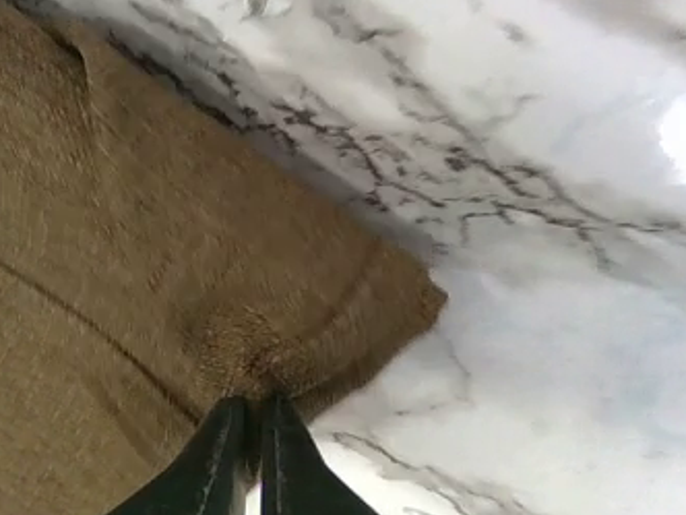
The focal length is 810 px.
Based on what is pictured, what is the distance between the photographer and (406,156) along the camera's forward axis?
5.44 inches

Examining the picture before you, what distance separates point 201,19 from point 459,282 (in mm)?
64

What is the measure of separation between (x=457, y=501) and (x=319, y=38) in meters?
0.111

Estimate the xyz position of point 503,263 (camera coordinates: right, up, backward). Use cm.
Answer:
(2.8, -0.1, -14.5)

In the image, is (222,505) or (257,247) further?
(257,247)

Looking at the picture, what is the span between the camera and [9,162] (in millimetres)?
161

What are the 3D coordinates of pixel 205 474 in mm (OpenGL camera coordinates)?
(-18, -28, -103)

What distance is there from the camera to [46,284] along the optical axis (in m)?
0.177

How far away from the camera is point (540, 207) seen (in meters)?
0.136

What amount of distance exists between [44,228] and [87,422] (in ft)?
0.186

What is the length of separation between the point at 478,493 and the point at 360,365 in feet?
0.161

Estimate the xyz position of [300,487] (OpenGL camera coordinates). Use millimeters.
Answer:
(-5, -28, -99)

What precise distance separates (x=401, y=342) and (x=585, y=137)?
0.051 metres

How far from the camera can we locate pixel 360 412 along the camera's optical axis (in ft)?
0.586

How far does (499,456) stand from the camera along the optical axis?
6.82 inches

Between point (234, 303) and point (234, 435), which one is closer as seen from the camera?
point (234, 435)

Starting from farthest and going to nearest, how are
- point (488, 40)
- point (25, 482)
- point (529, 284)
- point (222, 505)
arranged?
1. point (25, 482)
2. point (529, 284)
3. point (488, 40)
4. point (222, 505)

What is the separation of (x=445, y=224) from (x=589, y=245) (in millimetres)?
24

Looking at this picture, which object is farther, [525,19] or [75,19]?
[75,19]

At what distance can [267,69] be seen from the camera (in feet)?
0.447

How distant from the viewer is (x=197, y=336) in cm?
16.5

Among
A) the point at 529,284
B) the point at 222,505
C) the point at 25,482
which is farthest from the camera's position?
the point at 25,482

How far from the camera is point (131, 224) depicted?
0.515 ft
